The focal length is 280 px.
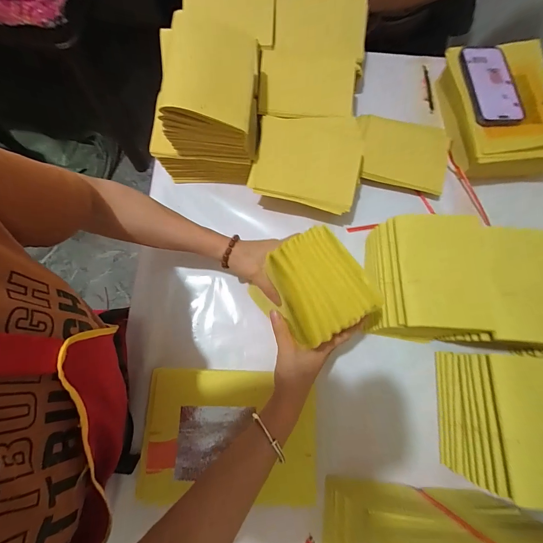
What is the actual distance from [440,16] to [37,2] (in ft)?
3.561

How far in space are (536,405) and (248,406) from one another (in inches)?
14.15

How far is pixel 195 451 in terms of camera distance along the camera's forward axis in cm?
38.3

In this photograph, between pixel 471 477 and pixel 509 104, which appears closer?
pixel 471 477

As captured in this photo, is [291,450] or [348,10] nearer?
[291,450]

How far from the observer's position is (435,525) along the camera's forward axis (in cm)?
30.6

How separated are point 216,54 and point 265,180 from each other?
0.393 metres

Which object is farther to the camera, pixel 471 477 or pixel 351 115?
pixel 351 115

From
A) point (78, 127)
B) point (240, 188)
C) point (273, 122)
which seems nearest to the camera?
point (273, 122)

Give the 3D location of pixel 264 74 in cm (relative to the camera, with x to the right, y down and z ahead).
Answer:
(-1.2, -33.9, 48.4)

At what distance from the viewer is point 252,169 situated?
0.459 metres

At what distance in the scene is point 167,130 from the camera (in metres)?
0.402

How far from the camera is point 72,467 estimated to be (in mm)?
204

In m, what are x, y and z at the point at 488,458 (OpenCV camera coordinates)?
(0.271, 0.233, 0.350)

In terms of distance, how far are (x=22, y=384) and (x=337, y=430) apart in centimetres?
39.6

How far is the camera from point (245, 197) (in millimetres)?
521

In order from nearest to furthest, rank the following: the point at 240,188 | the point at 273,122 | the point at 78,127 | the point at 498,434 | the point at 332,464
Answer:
1. the point at 498,434
2. the point at 332,464
3. the point at 273,122
4. the point at 240,188
5. the point at 78,127

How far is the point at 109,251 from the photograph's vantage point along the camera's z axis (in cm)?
142.2

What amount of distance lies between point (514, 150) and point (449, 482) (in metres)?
0.536

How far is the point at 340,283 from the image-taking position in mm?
316

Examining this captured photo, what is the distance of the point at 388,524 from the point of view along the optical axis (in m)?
0.299

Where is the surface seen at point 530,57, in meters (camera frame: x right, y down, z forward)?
(0.472, -0.389, 0.512)

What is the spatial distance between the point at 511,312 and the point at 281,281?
306 mm
